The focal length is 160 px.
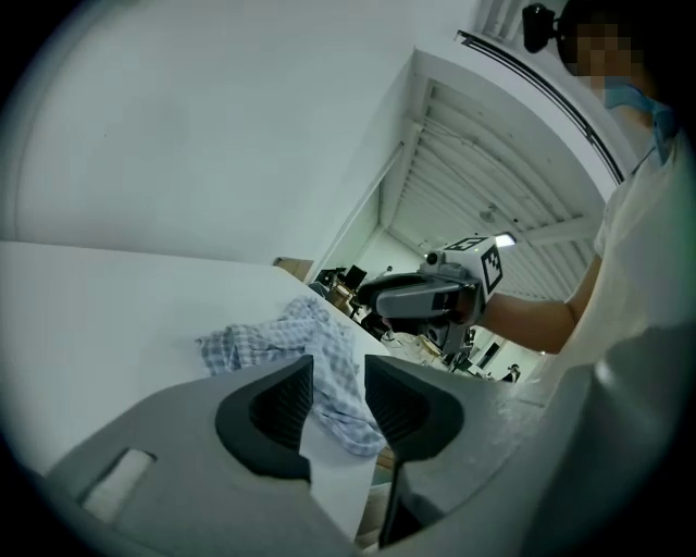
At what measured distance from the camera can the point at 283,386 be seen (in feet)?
0.21

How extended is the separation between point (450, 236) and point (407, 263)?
1479 mm

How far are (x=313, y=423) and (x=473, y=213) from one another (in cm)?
319.2

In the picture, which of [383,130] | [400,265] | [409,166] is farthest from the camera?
[400,265]

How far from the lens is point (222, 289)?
33.8 cm

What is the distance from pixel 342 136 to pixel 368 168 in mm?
673

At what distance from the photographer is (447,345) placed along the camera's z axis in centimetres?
19.0

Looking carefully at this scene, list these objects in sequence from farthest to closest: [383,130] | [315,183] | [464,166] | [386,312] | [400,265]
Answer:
[400,265]
[464,166]
[383,130]
[315,183]
[386,312]

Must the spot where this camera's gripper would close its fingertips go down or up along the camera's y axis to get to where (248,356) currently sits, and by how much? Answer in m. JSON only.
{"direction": "down", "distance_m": 0.070}

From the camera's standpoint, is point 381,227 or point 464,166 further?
point 381,227

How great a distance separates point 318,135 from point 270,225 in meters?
0.48

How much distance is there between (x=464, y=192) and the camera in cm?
194.6

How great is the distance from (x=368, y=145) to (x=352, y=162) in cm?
21.9

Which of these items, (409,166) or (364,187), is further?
(409,166)

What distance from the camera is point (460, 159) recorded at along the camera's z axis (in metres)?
1.50

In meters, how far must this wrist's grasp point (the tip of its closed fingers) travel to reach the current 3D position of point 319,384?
0.18

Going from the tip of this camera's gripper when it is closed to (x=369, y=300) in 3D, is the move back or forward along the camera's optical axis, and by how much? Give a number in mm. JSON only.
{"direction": "forward", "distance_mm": 88}

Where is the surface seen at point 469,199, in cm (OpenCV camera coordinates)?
(189.5, -116.4, 200.5)

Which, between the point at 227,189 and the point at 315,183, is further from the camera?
the point at 315,183

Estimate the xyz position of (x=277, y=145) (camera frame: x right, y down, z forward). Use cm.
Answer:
(-23.9, -47.3, 47.5)

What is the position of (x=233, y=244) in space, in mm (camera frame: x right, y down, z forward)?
(-450, -130, 587)

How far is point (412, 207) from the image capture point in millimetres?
3394

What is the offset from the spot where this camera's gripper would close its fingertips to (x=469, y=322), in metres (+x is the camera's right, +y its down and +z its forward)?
(0.142, 0.002, 0.056)

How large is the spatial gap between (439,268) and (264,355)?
29.6 cm

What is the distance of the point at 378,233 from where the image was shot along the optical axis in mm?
4648

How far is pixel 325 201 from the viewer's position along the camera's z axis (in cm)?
108.0

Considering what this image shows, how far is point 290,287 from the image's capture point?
59.1cm
